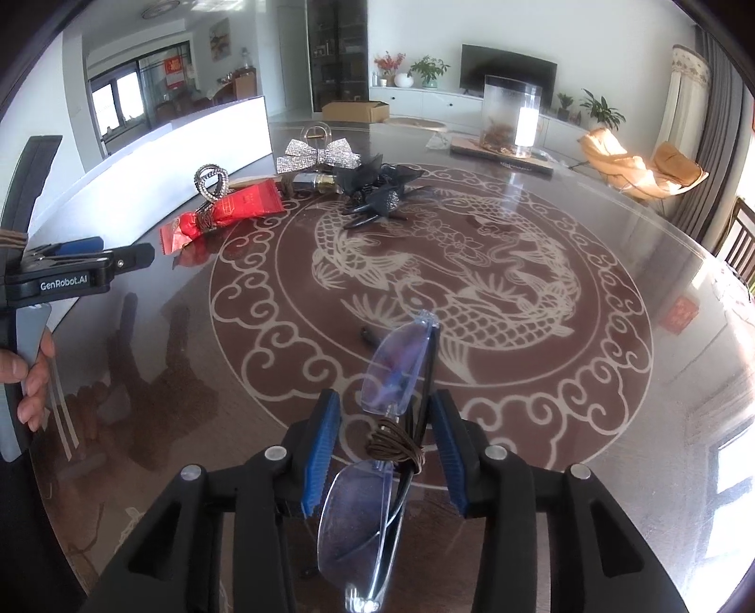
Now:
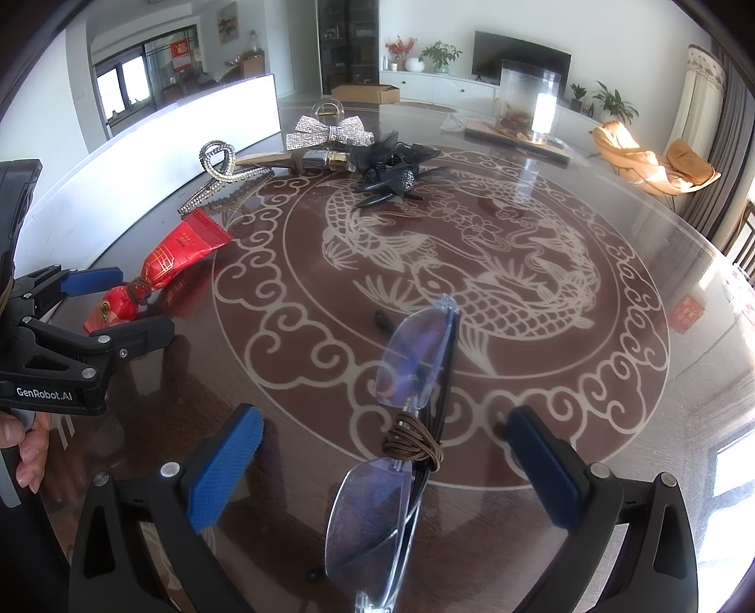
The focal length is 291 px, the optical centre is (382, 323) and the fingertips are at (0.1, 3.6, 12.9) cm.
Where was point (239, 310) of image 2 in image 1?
[235, 329]
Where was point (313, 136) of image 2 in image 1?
[302, 160]
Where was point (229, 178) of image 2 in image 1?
[222, 201]
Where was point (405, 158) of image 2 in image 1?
[389, 179]
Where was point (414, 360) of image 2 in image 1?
[397, 372]
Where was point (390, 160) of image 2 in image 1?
[376, 182]
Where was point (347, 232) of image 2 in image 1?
[335, 253]
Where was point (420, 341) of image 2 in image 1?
[403, 354]
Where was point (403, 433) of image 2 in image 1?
[385, 436]
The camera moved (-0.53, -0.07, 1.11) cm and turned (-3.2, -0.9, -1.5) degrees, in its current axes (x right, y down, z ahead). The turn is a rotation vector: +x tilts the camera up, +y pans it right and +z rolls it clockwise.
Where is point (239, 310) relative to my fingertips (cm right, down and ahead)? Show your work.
Same point in image 1: (235, 329)
Lens distortion: small
Corrected for the turn = (235, 329) rotated by (3.2, 0.9, 1.5) degrees = (241, 309)
Disparity in x = 241 - 239 = 2 px, too small to triangulate
Depth by eye ~ 15.2 cm
Right of the camera ~ -8.2 cm
Down from the camera ~ -0.7 cm
Offset = (right, down, depth) - fingertips = (-8.2, -0.7, 15.2) - (0.1, 3.6, 12.9) = (-8.3, -4.3, 2.3) cm
Is that point where the fingertips would close? no
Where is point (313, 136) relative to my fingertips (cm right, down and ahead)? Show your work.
Same point in image 1: (302, 160)
Lens distortion: too large to triangulate
Depth by eye ~ 23.6 cm
Right of the camera ~ -6.8 cm
Down from the camera ~ -18.3 cm
Offset = (right, down, depth) - fingertips = (-6.8, -18.3, 23.6) - (0.1, 3.6, 12.9) = (-6.9, -21.9, 10.7) cm
Is that point where the fingertips would close? no
